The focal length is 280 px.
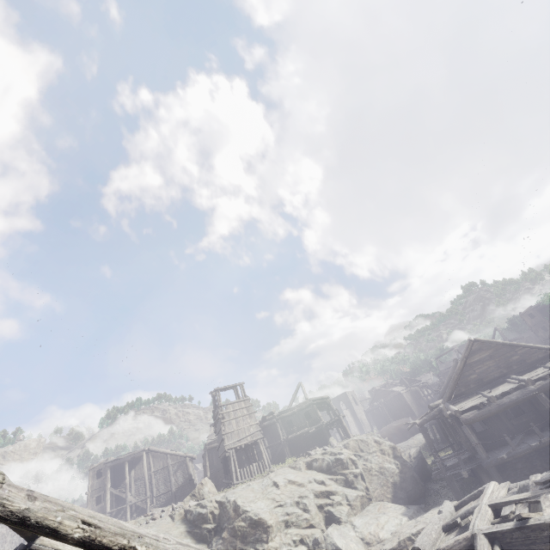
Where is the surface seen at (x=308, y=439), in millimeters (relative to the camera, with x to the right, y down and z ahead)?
(3992, 19356, 32344)

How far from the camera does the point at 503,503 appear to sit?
9.34 m

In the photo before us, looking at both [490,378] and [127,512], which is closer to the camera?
[490,378]

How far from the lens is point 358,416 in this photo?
76875mm

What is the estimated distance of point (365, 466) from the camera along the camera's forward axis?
22.0 meters

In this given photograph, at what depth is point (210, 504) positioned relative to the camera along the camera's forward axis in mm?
16344

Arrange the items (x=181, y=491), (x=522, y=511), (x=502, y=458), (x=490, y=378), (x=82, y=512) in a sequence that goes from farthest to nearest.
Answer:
(x=181, y=491) → (x=490, y=378) → (x=502, y=458) → (x=522, y=511) → (x=82, y=512)

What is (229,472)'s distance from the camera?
86.6ft

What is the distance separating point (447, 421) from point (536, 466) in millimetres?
6445

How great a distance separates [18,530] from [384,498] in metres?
23.2

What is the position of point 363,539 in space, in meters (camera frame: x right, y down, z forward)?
(4.83, 14.36, 14.95)

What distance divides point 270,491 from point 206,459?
19.5 m

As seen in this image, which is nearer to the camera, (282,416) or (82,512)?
(82,512)

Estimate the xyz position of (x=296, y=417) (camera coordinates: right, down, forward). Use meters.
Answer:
(2.60, 17.58, 34.00)

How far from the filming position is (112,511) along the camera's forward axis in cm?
3369

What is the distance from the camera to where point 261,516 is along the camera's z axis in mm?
14820

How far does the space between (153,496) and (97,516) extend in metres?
43.0

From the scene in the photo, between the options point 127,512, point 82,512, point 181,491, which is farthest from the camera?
point 181,491

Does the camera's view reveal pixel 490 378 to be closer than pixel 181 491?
Yes

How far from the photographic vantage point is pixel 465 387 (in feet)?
64.4

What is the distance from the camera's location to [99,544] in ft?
14.0

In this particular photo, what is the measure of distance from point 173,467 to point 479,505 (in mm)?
40605

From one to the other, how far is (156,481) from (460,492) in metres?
38.0
